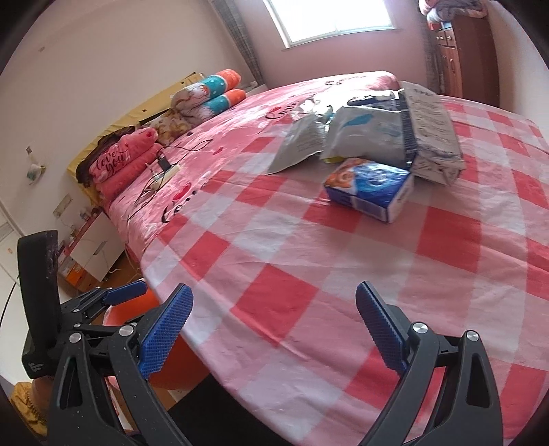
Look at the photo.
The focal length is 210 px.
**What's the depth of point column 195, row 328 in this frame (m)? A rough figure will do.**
The estimated depth of point column 195, row 328 from the camera is 0.17 meters.

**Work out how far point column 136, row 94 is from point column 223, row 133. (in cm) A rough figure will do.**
In the real scene, point column 136, row 94 and point column 223, row 133 are separated by 168 centimeters, point to point.

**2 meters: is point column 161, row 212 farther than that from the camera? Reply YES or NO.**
NO.

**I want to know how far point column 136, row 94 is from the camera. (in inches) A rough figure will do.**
The camera is separated from point column 136, row 94 by 62 inches.

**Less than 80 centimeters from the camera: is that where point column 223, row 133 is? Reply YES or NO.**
NO.

